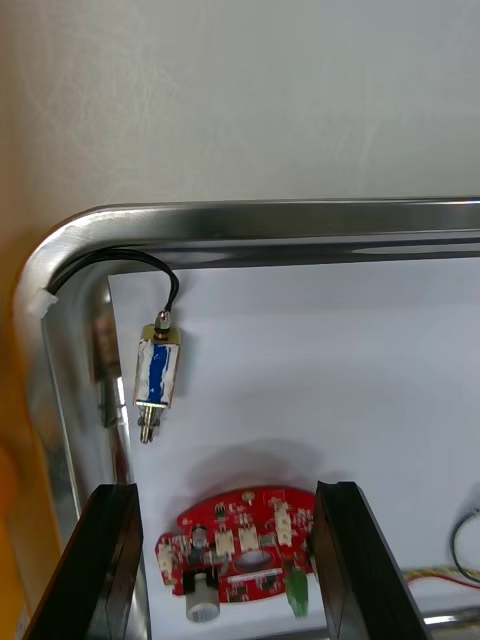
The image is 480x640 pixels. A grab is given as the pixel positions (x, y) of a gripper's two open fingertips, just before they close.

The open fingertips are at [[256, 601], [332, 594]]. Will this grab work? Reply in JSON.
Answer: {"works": true}

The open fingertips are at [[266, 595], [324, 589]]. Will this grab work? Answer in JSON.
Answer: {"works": true}

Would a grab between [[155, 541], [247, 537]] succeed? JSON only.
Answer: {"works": false, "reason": "misses"}

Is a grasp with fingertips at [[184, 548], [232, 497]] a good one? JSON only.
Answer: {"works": false, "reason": "misses"}

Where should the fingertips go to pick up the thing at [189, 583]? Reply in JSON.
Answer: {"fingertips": [[162, 593], [240, 584]]}

